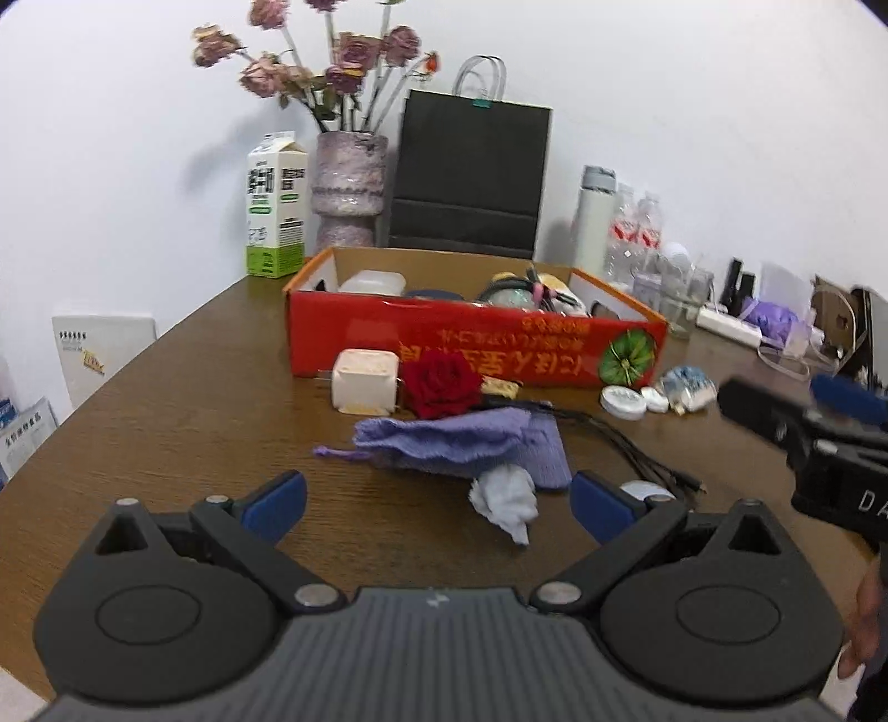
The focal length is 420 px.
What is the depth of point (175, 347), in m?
0.352
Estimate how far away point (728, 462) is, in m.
0.267
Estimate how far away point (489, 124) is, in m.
0.605
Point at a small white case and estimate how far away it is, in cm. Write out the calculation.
Location: (365, 377)
Endpoints: (332, 380), (396, 384)
Apparent size = √((396 - 332)² + (384 - 380)²) = 64 px
Physical size ≈ 4.3 cm
Distance = focal length · physical size / apparent size = 420 · 4.3 / 64 = 28.2 cm
